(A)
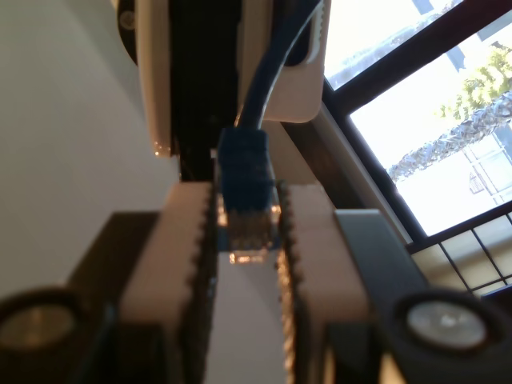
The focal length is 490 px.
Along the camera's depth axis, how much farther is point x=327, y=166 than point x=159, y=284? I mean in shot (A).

Approx. 7.3 ft

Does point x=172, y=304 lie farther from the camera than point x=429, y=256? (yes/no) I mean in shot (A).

No

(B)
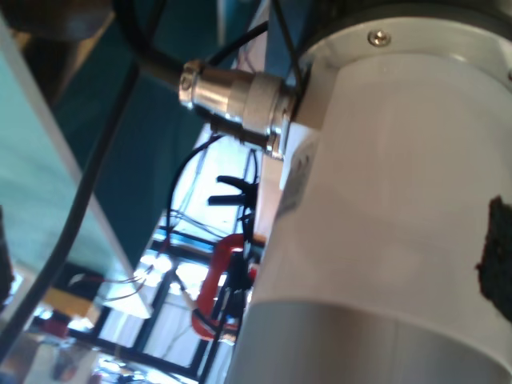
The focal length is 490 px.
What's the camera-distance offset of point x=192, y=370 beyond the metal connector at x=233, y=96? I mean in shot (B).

Approx. 5.2 ft

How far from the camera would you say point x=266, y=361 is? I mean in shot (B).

Approx. 0.5 ft

